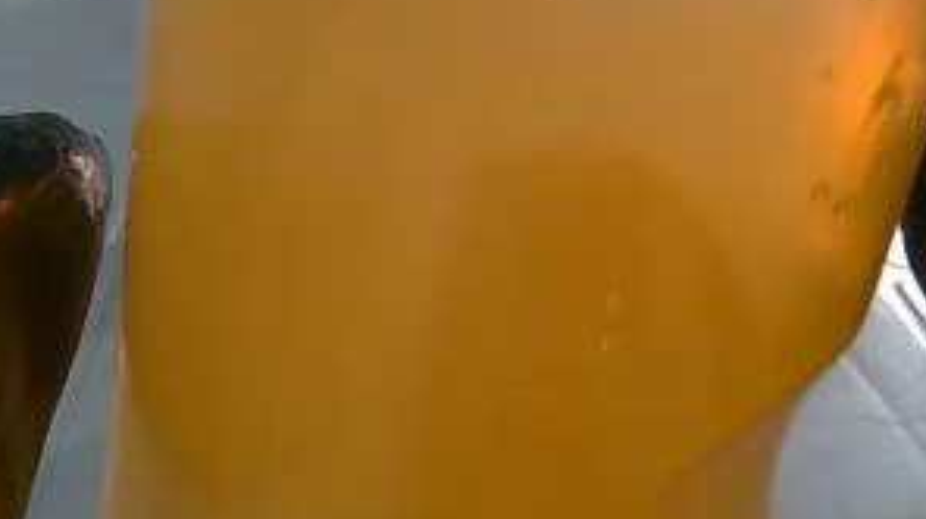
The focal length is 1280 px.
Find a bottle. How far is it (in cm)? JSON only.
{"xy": [552, 4], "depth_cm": 6.6}
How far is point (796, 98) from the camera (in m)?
0.068
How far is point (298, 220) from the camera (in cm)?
7.2
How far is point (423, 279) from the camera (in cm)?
7.2
